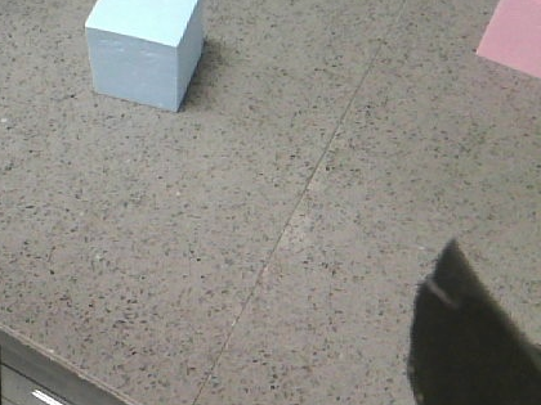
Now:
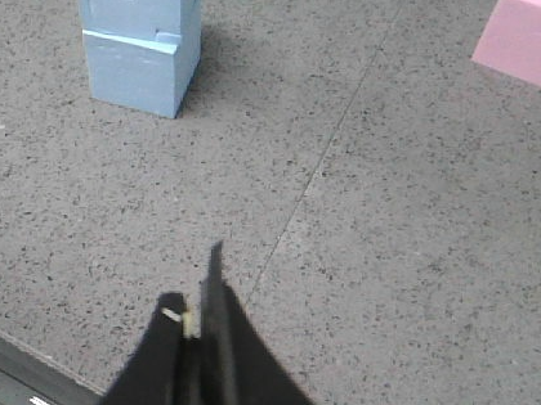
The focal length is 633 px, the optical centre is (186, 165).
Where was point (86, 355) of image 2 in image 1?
[89, 349]
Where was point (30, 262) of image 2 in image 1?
[32, 256]
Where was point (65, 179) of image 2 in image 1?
[67, 173]
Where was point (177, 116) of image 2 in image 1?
[179, 110]
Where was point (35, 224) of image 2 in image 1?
[37, 218]
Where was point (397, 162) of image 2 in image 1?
[400, 156]
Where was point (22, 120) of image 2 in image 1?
[24, 113]
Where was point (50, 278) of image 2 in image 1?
[52, 271]
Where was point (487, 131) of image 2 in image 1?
[491, 125]
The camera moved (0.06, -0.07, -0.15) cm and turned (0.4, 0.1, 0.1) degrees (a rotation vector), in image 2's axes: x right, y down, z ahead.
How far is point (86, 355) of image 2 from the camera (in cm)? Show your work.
Match in image 1: (89, 349)
Lens distortion: small
Corrected for the turn = (89, 349) rotated by (-0.4, -0.1, -0.1) degrees = (88, 354)
Disparity in x = 88 − 86 = 2 px, too small to triangulate
Depth by eye ≈ 32.7 cm
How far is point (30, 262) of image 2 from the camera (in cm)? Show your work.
Match in image 1: (32, 256)
Lens distortion: small
Corrected for the turn = (32, 256) rotated by (-0.4, -0.1, -0.1) degrees = (31, 261)
Disparity in x = 31 − 30 = 1 px, too small to triangulate
Depth by eye ≈ 35.6 cm
